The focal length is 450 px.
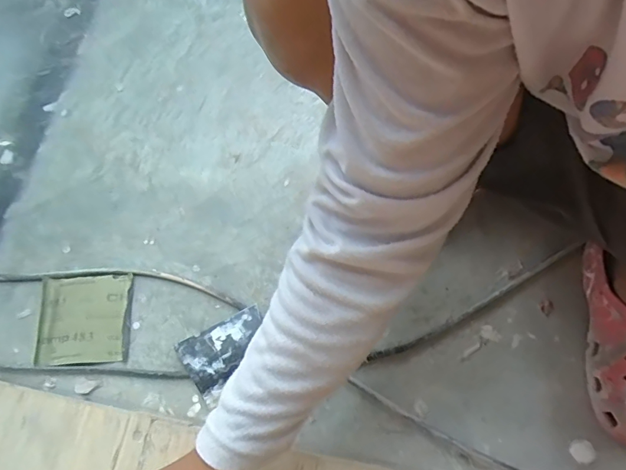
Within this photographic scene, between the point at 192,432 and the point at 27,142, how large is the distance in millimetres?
503

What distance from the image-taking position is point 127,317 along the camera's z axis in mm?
576

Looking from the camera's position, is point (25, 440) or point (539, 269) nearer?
point (25, 440)

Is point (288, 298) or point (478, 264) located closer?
point (288, 298)

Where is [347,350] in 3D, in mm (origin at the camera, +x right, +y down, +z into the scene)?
(25, 84, 325)

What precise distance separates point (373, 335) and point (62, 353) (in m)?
0.424

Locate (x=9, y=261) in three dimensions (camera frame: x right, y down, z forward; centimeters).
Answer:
(-41.0, 3.6, 60.6)

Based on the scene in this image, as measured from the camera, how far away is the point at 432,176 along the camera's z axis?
0.876ft

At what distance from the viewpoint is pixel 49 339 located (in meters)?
0.570

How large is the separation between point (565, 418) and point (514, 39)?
459 mm

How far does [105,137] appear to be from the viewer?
0.673 meters

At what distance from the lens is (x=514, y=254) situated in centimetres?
57.1

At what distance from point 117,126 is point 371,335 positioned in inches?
21.43

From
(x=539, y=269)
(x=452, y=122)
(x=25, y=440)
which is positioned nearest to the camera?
(x=452, y=122)

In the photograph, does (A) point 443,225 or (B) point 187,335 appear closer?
(A) point 443,225

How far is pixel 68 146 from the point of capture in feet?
2.203

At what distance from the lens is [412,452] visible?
0.507 meters

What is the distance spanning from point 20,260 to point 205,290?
26.0 cm

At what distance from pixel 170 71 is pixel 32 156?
0.241 m

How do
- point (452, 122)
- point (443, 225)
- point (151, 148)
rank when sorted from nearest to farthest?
1. point (452, 122)
2. point (443, 225)
3. point (151, 148)

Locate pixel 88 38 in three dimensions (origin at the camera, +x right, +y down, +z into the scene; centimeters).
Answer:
(-36.8, -32.2, 73.3)

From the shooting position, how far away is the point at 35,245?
619 millimetres

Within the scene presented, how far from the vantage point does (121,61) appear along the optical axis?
2.339ft
